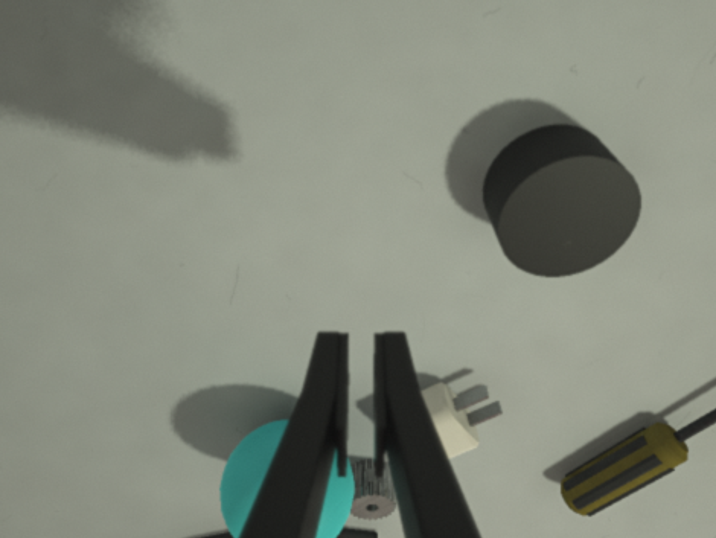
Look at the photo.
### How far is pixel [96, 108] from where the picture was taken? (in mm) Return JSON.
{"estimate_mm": 164}

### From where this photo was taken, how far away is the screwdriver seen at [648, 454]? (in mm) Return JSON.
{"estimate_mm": 250}

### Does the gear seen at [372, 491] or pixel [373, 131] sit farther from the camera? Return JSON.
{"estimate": "gear seen at [372, 491]"}

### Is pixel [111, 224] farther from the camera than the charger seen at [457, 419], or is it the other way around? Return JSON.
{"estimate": "charger seen at [457, 419]"}

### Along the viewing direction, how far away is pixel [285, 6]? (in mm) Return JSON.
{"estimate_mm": 149}

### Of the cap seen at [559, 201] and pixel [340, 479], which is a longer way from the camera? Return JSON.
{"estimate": "pixel [340, 479]"}

